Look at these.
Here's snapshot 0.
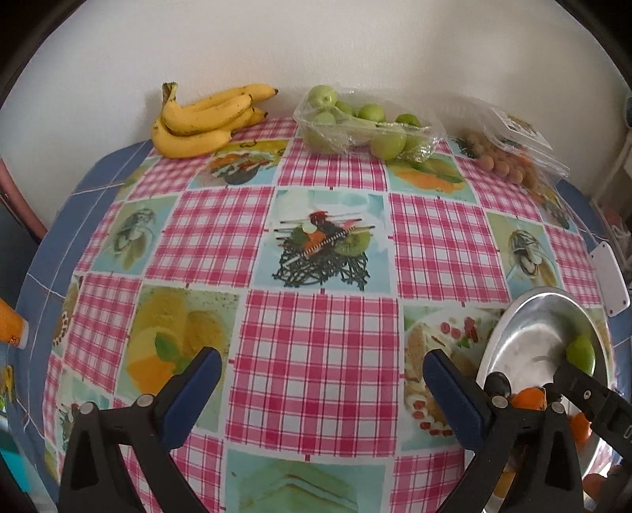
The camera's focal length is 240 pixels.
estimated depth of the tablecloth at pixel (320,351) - 17.0 cm
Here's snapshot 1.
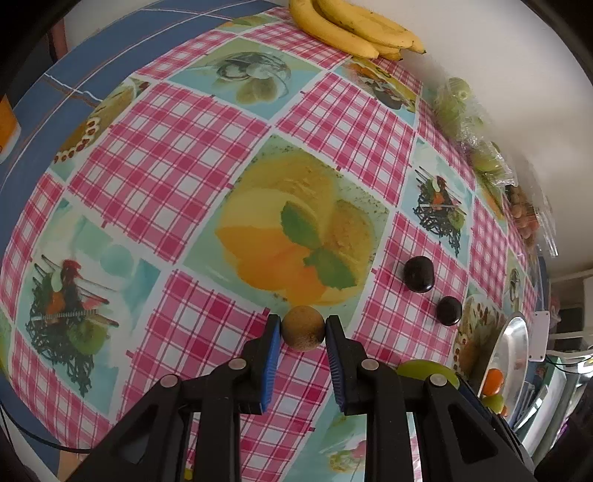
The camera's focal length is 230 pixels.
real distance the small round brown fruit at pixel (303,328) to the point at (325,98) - 20.2 cm
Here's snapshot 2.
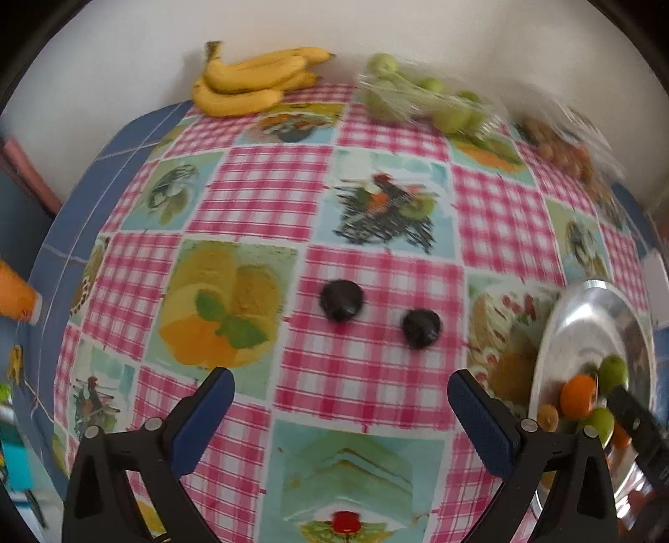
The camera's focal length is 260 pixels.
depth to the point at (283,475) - 13.3 cm
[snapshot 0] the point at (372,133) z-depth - 23.2 cm
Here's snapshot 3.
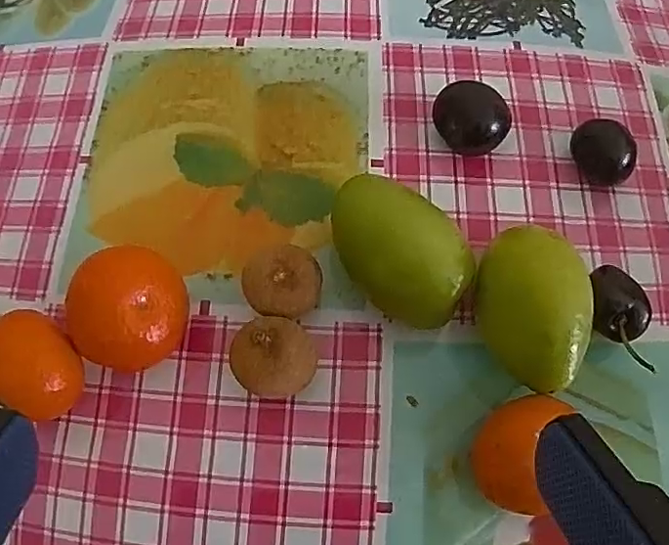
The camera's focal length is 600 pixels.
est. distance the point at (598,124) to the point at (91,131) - 20.2 cm
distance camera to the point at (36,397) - 16.4 cm
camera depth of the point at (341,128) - 22.8 cm
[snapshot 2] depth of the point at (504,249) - 19.0 cm
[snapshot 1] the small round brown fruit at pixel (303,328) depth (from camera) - 11.1 cm
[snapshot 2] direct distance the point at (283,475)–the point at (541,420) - 17.9 cm
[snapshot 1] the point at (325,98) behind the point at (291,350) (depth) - 4.4 cm
